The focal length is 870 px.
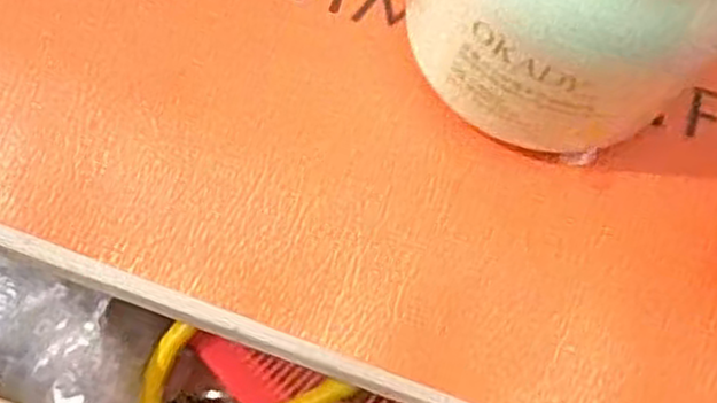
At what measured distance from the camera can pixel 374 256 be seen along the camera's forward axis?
260 mm

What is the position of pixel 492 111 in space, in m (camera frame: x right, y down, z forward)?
(0.033, -0.023, 0.226)

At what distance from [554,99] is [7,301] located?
197mm

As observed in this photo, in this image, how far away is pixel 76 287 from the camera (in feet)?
0.972

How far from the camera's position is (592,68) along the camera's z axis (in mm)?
200

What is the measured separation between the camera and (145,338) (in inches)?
12.55

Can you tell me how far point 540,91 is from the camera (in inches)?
8.22

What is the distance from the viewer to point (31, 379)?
0.302 m

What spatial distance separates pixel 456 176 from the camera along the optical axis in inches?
9.99

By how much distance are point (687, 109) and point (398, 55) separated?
0.082m

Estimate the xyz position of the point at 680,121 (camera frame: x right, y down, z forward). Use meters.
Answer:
(0.089, -0.023, 0.257)

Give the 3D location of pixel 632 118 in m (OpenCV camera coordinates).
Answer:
(0.067, -0.021, 0.227)

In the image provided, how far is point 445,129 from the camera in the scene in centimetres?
25.2

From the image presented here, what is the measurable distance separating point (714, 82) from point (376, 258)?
0.108 metres

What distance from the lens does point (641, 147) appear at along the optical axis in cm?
25.2
